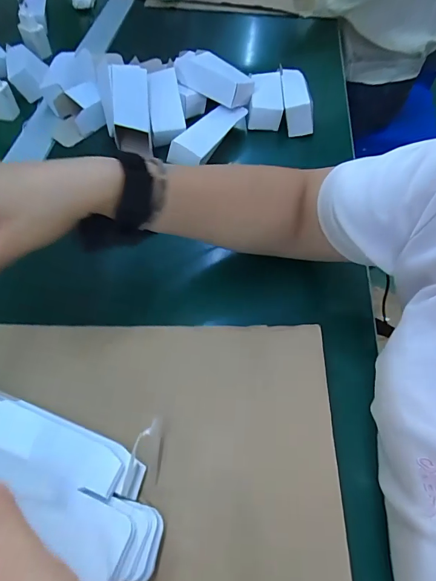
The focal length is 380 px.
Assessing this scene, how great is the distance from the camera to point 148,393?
12.90 inches

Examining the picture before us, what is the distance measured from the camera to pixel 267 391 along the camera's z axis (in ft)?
1.09

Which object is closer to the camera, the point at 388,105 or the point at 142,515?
the point at 142,515

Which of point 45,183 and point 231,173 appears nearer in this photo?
point 45,183

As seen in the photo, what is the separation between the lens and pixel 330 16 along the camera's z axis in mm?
715

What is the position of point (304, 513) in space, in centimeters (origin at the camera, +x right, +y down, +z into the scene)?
(6.8, 17.4, 29.5)

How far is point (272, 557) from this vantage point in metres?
0.28

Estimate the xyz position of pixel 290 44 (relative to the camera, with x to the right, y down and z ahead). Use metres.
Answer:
(0.151, -0.511, 0.784)

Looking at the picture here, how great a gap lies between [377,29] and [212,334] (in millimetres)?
766

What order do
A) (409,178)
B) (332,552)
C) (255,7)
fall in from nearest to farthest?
(409,178) < (332,552) < (255,7)

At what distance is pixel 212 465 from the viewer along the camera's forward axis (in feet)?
1.03

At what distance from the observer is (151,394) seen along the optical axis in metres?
0.33

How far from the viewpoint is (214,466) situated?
1.032 ft

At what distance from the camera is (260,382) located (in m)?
0.33

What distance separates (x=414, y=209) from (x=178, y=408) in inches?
9.33

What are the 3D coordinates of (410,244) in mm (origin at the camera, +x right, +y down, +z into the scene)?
(127, -31, 249)

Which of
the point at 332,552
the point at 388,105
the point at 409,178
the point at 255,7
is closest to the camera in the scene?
the point at 409,178

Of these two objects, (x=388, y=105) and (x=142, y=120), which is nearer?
(x=142, y=120)

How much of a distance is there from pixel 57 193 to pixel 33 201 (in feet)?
0.06

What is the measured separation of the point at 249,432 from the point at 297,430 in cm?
4.1

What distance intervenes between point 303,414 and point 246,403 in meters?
0.05

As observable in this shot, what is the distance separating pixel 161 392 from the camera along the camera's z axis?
328 mm

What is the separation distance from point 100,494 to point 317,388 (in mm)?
189
